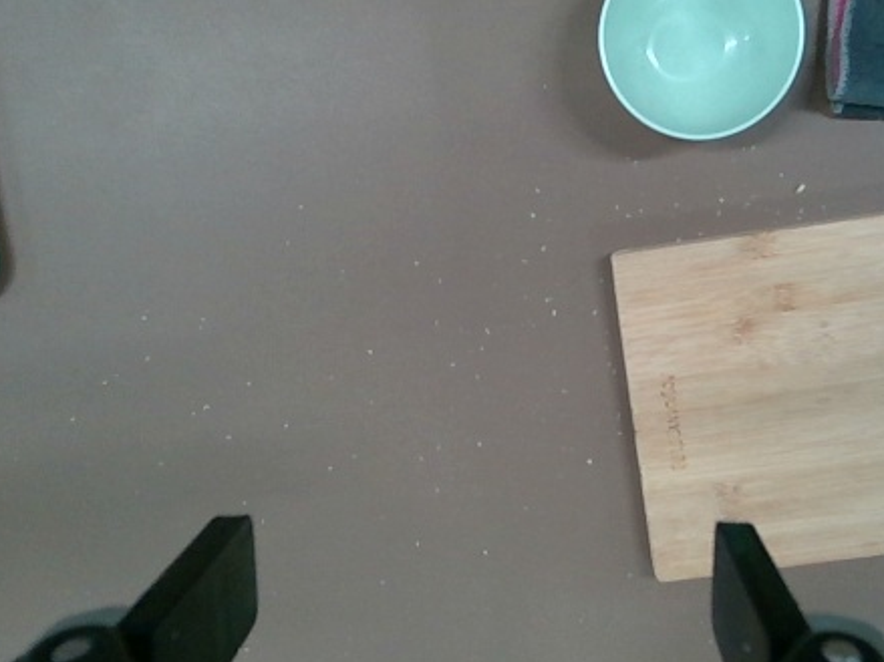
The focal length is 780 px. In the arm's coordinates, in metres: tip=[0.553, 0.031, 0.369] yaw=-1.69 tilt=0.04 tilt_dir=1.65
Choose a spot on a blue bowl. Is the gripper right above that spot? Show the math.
Blue bowl: pixel (701, 17)
Going straight down, the gripper lands at: (542, 277)
Offset right in the image ≈ 0.102 m
Offset up in the image ≈ 0.168 m
Image right, in the arm's axes = (cos(yaw), sin(yaw)) = (cos(-1.69), sin(-1.69)) = (-0.119, -0.993)
Image up, in the arm's axes = (-sin(yaw), cos(yaw)) = (0.993, -0.119)
Move = offset right × image right + offset up × image up = 0.102 × (-0.119, -0.993) + 0.168 × (0.993, -0.119) = (0.155, -0.121) m
New position = tip + move = (0.553, 0.031) + (0.155, -0.121) = (0.708, -0.090) m
Distance to move = √(0.155² + (-0.121)²) = 0.197 m
Lined up (within 0.02 m)? 0.197 ≥ 0.02, so no
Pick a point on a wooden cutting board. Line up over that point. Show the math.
Wooden cutting board: pixel (804, 389)
Going straight down, the gripper lands at: (542, 277)
Offset right in the image ≈ 0.176 m
Offset up in the image ≈ -0.076 m
Image right, in the arm's axes = (cos(yaw), sin(yaw)) = (cos(-1.69), sin(-1.69)) = (-0.119, -0.993)
Image up, in the arm's axes = (-sin(yaw), cos(yaw)) = (0.993, -0.119)
Move = offset right × image right + offset up × image up = 0.176 × (-0.119, -0.993) + (-0.076) × (0.993, -0.119) = (-0.096, -0.166) m
New position = tip + move = (0.553, 0.031) + (-0.096, -0.166) = (0.457, -0.135) m
Distance to move = √((-0.096)² + (-0.166)²) = 0.192 m
Lined up before the move (within 0.02 m)? 0.192 ≥ 0.02, so no
